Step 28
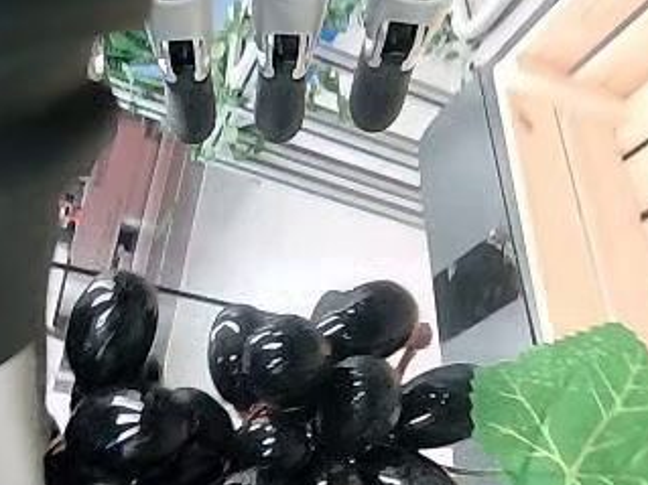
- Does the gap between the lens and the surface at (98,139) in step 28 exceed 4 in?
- No
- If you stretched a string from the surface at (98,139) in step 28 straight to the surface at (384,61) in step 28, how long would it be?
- 4.7 in
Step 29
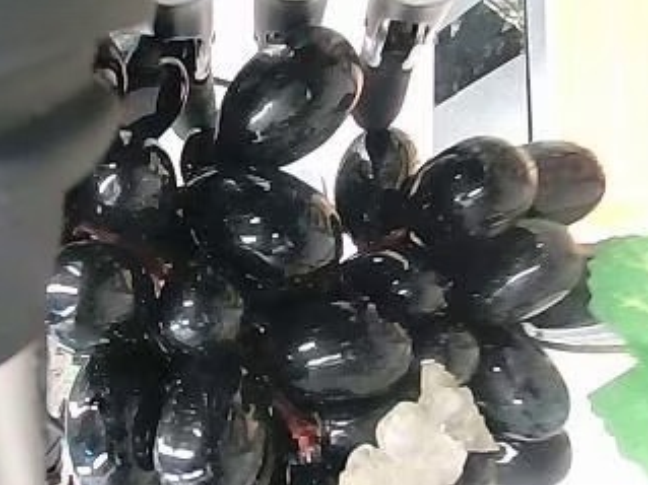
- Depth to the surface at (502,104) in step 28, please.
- 24.4 in
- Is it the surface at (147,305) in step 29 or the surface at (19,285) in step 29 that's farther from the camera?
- The surface at (147,305) in step 29
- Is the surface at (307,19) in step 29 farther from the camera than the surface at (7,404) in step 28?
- Yes
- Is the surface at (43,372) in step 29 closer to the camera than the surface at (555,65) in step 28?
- Yes
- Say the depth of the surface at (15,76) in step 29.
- 1.9 in
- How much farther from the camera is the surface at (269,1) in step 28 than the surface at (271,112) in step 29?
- 2.0 in
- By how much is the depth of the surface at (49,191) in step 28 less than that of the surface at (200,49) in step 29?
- 3.1 in
